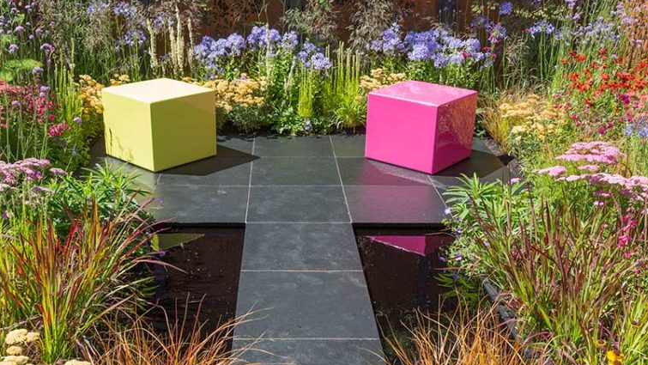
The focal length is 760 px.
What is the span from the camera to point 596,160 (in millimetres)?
4057

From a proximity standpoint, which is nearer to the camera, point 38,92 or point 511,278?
point 511,278

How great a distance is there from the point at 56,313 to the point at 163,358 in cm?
61

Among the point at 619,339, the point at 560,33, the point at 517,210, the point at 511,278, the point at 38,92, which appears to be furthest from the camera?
the point at 560,33

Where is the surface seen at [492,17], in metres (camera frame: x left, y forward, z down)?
(-1.77, 8.18, -1.74)

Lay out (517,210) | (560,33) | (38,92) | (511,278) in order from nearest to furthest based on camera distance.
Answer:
1. (511,278)
2. (517,210)
3. (38,92)
4. (560,33)

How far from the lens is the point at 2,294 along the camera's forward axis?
296 cm

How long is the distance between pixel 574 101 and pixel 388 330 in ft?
11.1

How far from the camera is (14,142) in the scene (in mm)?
5091

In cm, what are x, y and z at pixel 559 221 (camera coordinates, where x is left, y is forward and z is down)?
(-109, 356, 18)

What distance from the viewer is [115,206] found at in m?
4.22

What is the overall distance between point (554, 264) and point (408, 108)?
109 inches

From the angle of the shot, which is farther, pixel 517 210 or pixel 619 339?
pixel 517 210

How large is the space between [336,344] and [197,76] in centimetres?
443

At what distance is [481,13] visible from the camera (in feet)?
26.2

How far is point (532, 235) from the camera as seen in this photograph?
3.83 m

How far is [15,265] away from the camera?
10.1 feet

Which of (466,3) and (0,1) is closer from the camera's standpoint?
(0,1)

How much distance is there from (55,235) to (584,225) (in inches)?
96.1

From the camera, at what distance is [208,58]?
7.19 m

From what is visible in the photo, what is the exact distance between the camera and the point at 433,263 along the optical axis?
14.3 feet

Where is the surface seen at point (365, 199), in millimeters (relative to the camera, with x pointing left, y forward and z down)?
(-286, 5330, 120)

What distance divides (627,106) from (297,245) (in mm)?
2643
